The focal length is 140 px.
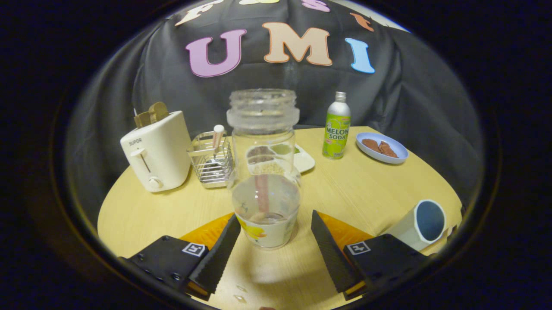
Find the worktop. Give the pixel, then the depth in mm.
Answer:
(367,189), 255 mm

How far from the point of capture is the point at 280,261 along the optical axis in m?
0.14

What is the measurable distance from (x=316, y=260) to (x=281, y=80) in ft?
2.31

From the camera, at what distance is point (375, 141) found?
1.401 ft

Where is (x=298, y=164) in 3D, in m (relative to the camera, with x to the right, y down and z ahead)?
(0.041, 0.010, 0.316)

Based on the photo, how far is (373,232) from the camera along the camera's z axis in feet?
0.53

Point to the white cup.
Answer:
(420,224)

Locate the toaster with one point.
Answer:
[156,150]

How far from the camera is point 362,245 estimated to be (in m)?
0.06

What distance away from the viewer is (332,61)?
0.50m

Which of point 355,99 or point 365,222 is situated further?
point 355,99

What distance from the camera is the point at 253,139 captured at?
74 millimetres

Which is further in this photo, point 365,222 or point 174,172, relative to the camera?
point 174,172

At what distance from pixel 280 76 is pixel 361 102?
18.39 inches

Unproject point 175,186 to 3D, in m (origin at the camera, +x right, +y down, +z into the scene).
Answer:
(-0.226, 0.064, 0.239)

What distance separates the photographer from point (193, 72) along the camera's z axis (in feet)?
1.47

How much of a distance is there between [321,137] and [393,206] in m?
0.36

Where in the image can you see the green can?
[337,125]

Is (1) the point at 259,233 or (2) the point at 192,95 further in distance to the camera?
(2) the point at 192,95

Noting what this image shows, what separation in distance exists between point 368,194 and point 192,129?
78.1 centimetres

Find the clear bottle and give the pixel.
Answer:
(264,168)

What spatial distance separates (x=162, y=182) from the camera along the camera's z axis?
0.21 metres
